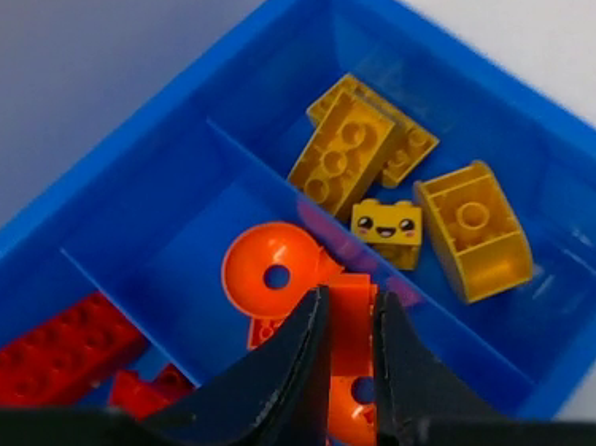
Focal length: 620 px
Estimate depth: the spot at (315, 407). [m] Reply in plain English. It's about 0.107 m away.
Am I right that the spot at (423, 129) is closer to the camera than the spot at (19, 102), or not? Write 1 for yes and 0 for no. 0
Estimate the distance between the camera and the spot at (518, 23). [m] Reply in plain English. Its depth is about 0.360 m.
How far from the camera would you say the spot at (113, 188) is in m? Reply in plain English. Somewhere near 0.269 m.
